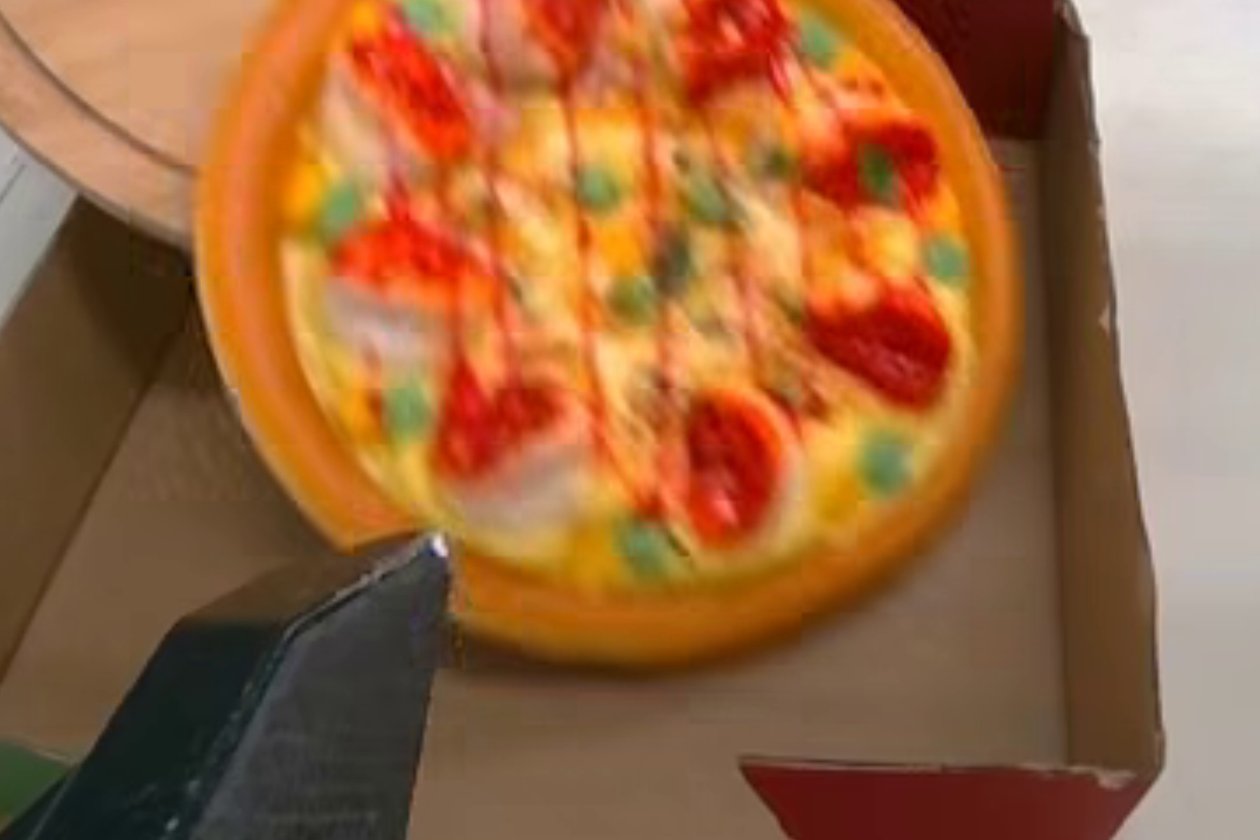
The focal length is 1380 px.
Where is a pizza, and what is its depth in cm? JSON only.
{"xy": [642, 243], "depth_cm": 27.4}
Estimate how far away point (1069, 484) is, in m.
0.283
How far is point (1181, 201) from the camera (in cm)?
35.8
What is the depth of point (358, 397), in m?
0.253
